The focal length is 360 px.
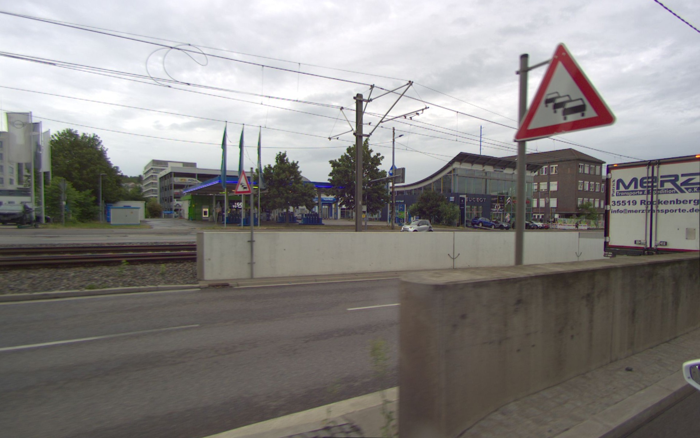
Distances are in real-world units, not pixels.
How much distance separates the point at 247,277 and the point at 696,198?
1294 cm

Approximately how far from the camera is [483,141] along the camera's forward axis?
340 cm

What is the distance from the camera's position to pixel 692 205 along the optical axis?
392 inches

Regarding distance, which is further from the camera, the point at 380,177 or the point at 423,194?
the point at 423,194

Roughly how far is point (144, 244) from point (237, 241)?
602 centimetres

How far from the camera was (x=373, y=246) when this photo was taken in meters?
13.5

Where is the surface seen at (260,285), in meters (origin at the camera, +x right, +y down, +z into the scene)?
(-2.87, 1.92, 11.25)

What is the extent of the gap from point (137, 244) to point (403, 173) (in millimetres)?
27620

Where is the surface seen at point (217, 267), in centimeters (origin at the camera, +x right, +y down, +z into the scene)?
(-398, 129, 1059)

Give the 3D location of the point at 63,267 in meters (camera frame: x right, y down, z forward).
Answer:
(-7.66, 1.17, 9.51)

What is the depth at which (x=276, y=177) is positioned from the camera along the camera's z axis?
1447 inches

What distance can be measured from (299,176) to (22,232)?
23126 mm

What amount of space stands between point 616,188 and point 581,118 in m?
10.2

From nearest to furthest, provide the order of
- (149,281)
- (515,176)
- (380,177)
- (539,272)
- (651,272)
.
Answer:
(651,272) < (149,281) < (539,272) < (380,177) < (515,176)

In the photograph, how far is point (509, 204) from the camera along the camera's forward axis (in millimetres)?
68462

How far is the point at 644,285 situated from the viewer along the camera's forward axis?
4.03 meters

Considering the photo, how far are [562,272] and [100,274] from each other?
16.2 meters

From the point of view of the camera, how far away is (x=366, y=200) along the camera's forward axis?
4381 centimetres

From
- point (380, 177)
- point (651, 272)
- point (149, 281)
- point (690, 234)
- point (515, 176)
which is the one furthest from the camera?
point (515, 176)

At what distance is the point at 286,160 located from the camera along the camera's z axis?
39375 millimetres

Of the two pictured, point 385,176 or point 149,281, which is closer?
point 149,281

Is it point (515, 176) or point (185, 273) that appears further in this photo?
point (515, 176)

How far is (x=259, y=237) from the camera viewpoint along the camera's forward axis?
36.8 ft
